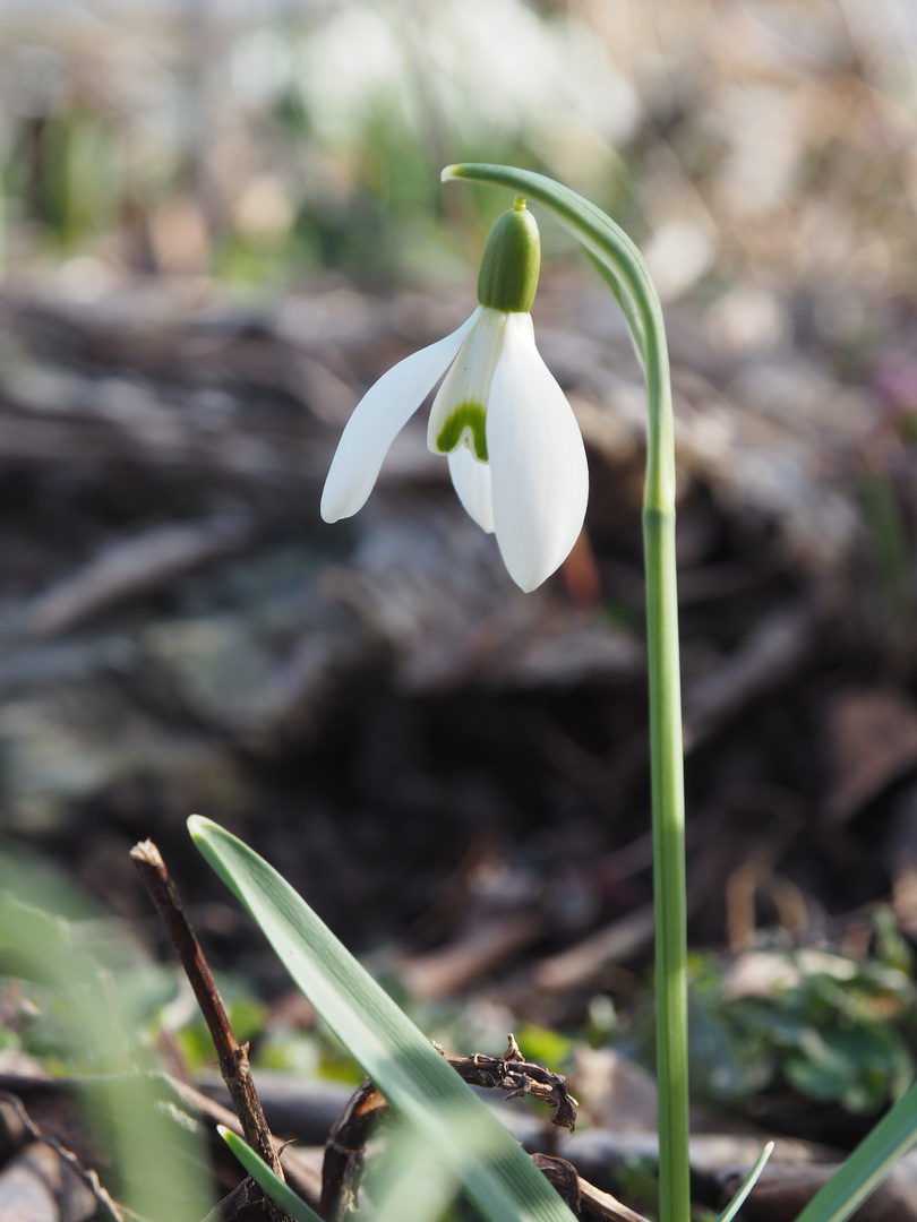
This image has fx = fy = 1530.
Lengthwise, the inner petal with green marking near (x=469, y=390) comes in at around 0.013 meters.
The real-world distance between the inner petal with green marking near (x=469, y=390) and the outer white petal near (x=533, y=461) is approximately 0.012 meters.
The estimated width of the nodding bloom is 0.018 meters.
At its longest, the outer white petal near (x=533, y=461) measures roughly 0.021 meters.
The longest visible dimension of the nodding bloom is 0.029 meters.
